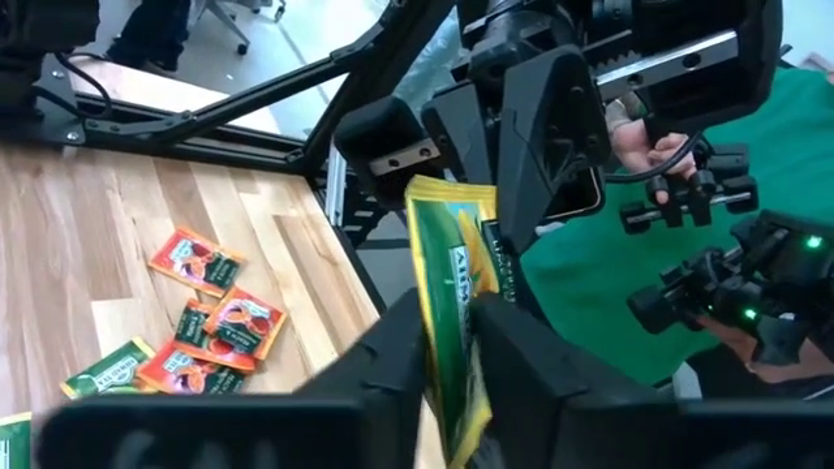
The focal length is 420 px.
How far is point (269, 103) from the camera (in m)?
0.547
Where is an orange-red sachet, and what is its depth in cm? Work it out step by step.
Pixel: (244, 321)
Opposite edges: (216, 307), (274, 338)
Span in the image = sqrt((274 - 216)^2 + (338 - 307)^2) = 66 px
Actual span: about 6.6 cm
Depth = focal length * actual span / span in the image = 420 * 6.6 / 66 = 42.0 cm
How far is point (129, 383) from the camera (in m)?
0.333
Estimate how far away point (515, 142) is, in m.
0.158
